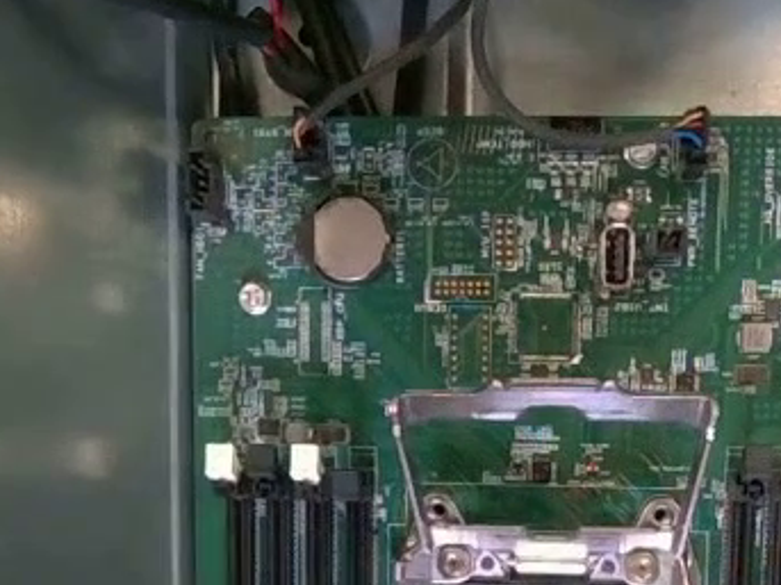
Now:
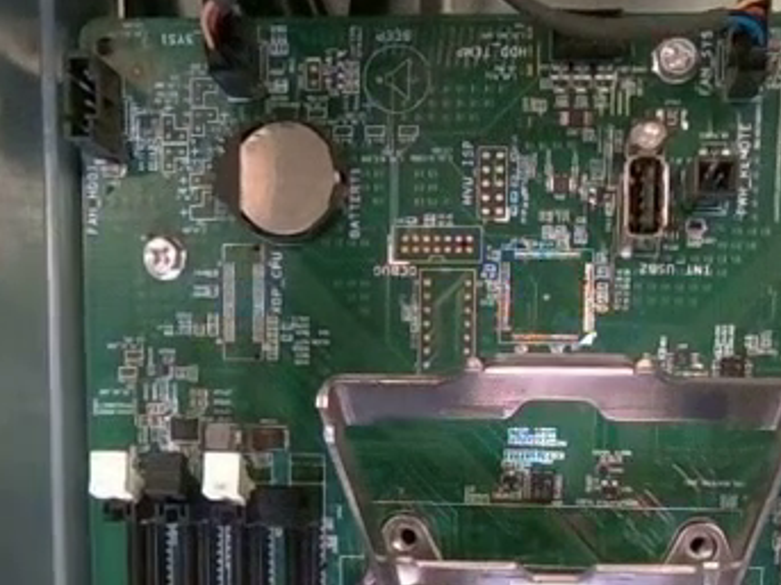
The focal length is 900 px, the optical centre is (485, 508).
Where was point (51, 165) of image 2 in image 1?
[173, 228]
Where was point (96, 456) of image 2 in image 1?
[211, 448]
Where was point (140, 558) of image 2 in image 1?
[235, 525]
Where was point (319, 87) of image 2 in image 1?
[373, 169]
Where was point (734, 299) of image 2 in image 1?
[685, 330]
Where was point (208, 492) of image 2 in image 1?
[293, 475]
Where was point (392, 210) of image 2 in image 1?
[428, 262]
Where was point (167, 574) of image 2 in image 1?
[255, 538]
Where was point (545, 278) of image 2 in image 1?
[544, 314]
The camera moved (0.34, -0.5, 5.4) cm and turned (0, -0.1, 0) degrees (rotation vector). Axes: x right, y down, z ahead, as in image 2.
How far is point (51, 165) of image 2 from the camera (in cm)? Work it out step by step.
Match in image 1: (173, 228)
Lens distortion: small
Without the rotation = (173, 228) rotated by (0, 0.1, 0) degrees = (175, 228)
Disparity in x = 175 - 51 = 124 px
Pixels from centre = 175 - 485 = -310 px
Depth = (focal length * move right - pixels from centre * move ahead) / disparity = (900 * 0.34 - (-310) * 5.4) / 124 = (306 - (-1674)) / 124 = 1980 / 124 = 16.0 cm
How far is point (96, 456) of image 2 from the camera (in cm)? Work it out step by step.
Match in image 1: (211, 448)
Lens distortion: small
Without the rotation = (211, 448) rotated by (0, 0.1, 0) degrees = (213, 448)
Disparity in x = 213 - 96 = 117 px
Pixels from centre = 213 - 485 = -272 px
Depth = (focal length * move right - pixels from centre * move ahead) / disparity = (900 * 0.34 - (-272) * 5.4) / 117 = (306 - (-1468.8)) / 117 = 1774.8 / 117 = 15.2 cm
